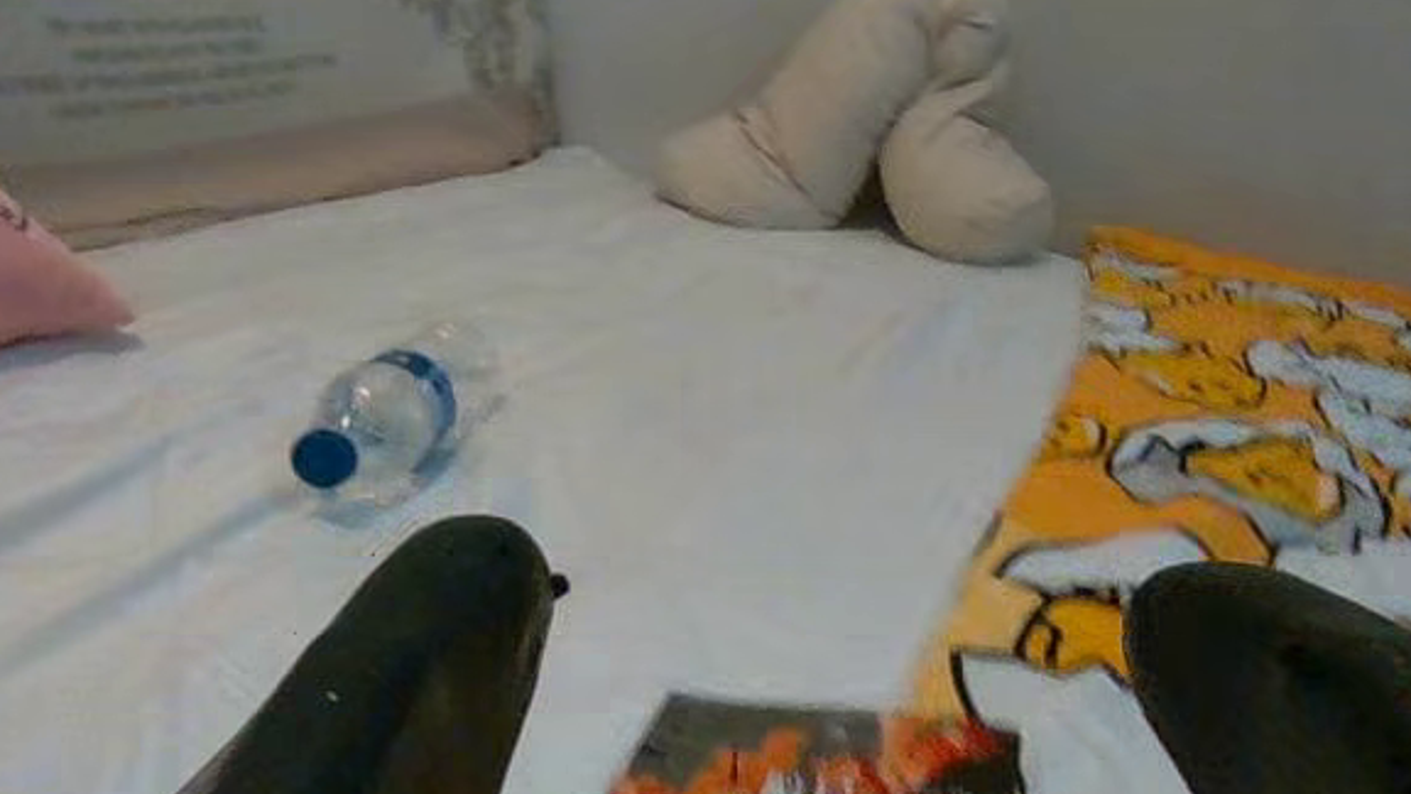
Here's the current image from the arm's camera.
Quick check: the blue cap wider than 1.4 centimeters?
yes
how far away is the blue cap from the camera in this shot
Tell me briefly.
Maybe 48.1 centimeters.
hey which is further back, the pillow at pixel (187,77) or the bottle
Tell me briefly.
Probably the pillow.
